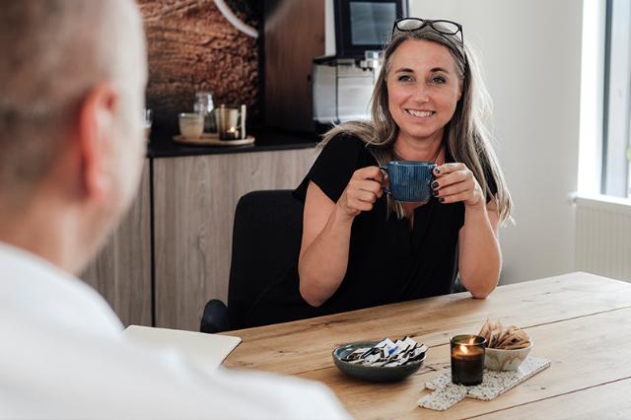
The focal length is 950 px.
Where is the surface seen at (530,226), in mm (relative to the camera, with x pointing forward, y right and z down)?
(4332, 978, 74)

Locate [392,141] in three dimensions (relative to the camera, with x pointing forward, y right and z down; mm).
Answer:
(2420, 196, -174)

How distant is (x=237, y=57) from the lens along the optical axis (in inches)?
168

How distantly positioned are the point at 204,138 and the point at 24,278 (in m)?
3.20

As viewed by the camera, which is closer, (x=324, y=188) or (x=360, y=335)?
(x=360, y=335)

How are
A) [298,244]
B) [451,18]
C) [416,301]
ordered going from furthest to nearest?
1. [451,18]
2. [298,244]
3. [416,301]

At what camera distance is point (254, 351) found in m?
1.77

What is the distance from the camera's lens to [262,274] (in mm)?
2531

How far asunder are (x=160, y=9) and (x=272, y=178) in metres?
0.94

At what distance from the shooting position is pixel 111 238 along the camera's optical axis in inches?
137

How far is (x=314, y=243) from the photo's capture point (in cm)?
226

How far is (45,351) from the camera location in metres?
0.55

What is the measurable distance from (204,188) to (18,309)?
121 inches

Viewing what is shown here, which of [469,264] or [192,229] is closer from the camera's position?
[469,264]

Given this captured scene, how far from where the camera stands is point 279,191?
2.61 metres

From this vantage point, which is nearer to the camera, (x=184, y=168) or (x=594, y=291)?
(x=594, y=291)

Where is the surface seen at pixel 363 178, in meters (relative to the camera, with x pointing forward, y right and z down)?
(2.12, 0.11, -0.07)

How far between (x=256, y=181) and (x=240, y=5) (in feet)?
3.13

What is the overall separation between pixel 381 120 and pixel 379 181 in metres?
0.38

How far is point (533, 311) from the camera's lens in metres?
2.07

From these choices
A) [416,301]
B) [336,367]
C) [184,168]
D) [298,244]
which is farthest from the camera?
[184,168]

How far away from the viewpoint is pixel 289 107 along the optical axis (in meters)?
4.15

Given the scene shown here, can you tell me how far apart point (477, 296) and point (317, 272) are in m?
0.37
